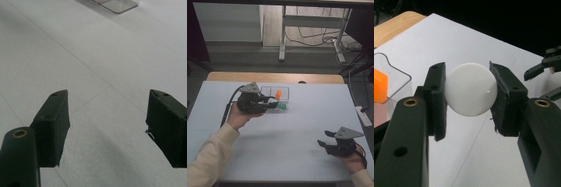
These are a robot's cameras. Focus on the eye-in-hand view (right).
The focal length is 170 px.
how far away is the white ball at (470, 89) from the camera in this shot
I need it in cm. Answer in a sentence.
The photo places the white ball at (470, 89) at a depth of 9.3 centimeters.
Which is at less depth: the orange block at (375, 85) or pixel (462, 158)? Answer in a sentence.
When the orange block at (375, 85) and pixel (462, 158) are compared by distance to the camera, the closer is the orange block at (375, 85).
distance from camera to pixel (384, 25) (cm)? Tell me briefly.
Pixel (384, 25) appears at a camera distance of 49.3 centimeters.
